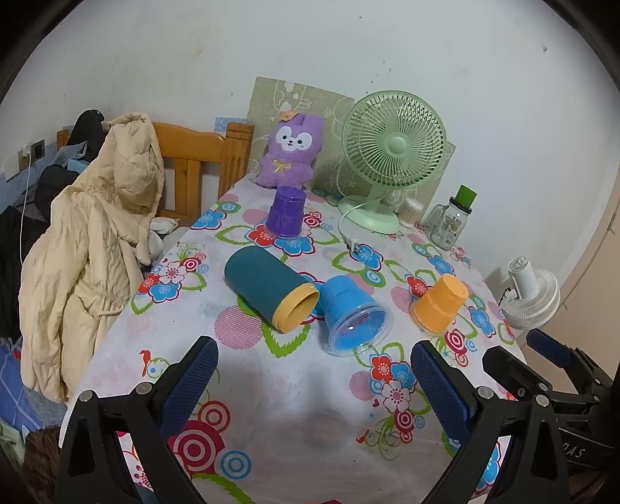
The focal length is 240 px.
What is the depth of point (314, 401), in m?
0.214
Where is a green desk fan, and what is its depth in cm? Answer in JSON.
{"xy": [392, 133], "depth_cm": 37.6}
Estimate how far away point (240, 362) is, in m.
0.225
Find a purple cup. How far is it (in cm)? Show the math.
Pixel: (285, 217)
Opposite edges: (281, 237), (290, 186)
Apparent size = sqrt((290 - 281)**2 + (237 - 186)**2) = 52 px
Actual size ~ 9.0 cm
Distance from the camera = focal length * actual size / apparent size = 240 * 9.0 / 52 = 41.5 cm
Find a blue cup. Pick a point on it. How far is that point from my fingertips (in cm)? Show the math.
Where the fingertips would meet: at (312, 332), depth ~ 13.1 cm
Blue cup: at (371, 326), depth ~ 28.0 cm
Ahead = object depth - fingertip depth = 28.0 - 13.1 = 14.9 cm
Right of the fingertips ~ 7.2 cm
Down from the fingertips ~ 3.3 cm
Straight-line distance = sqrt(ahead**2 + right**2 + down**2) = sqrt(14.9**2 + 7.2**2 + 3.3**2) = 16.9 cm
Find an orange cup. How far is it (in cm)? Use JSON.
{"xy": [433, 312], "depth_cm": 31.3}
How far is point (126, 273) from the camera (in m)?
0.339
